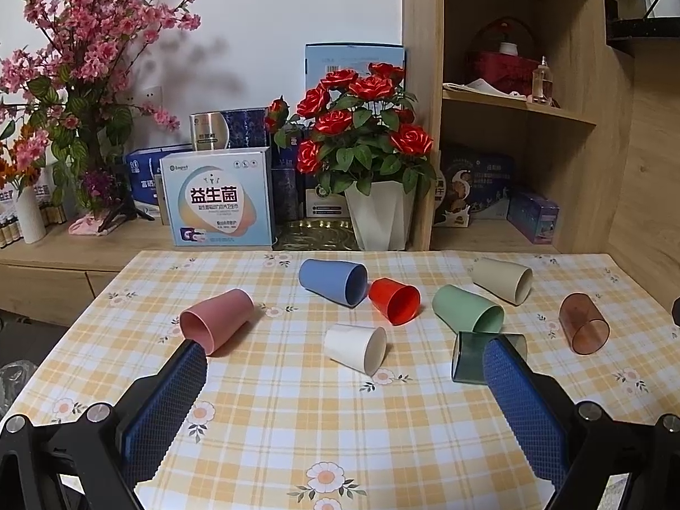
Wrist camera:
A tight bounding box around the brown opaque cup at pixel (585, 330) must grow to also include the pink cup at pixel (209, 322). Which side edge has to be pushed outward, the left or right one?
left
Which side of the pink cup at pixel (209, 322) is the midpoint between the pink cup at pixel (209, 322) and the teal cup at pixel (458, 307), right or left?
right
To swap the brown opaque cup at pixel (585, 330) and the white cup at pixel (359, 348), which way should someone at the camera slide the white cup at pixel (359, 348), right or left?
right
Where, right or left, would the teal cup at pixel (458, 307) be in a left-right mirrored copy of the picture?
left
